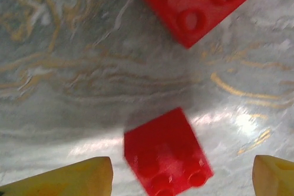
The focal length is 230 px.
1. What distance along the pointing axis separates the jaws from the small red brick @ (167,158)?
Around 7 millimeters.
